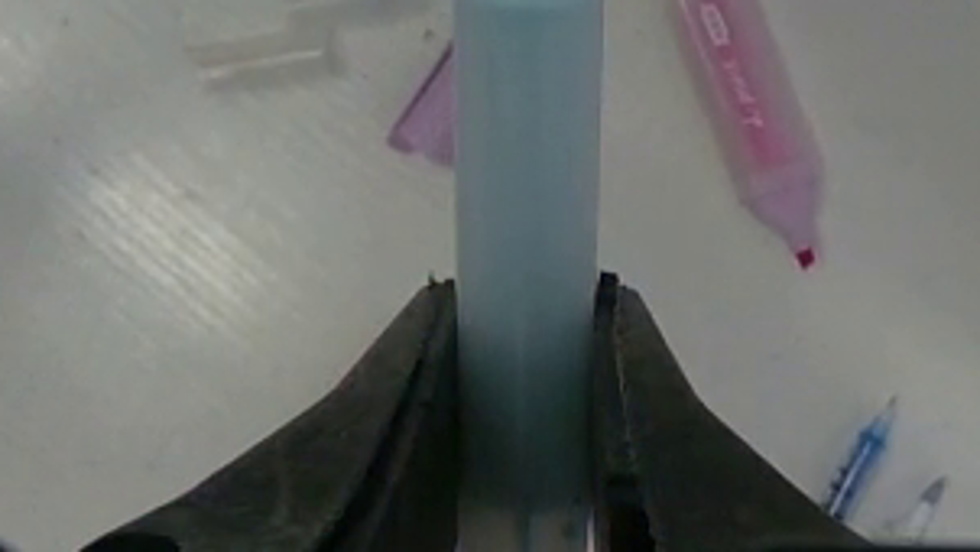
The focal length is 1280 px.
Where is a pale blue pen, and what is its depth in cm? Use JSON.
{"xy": [527, 170], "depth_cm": 12.3}
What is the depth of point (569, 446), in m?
0.132
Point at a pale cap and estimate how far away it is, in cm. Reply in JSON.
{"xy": [264, 56], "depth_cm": 38.7}
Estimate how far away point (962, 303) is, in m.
0.386
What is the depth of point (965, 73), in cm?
38.4
